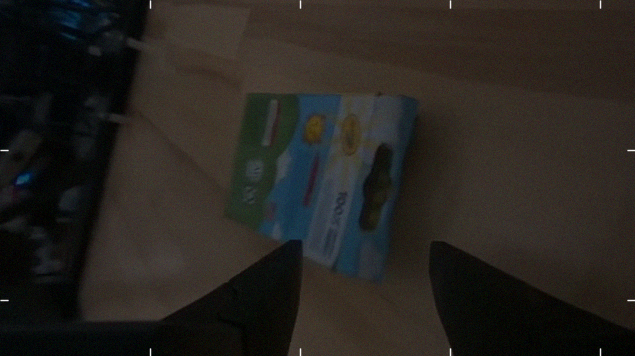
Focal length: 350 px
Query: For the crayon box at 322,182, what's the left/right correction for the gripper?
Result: Approximately 18 millimeters to the left.
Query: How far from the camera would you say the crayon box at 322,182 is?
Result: 148 millimeters, roughly.
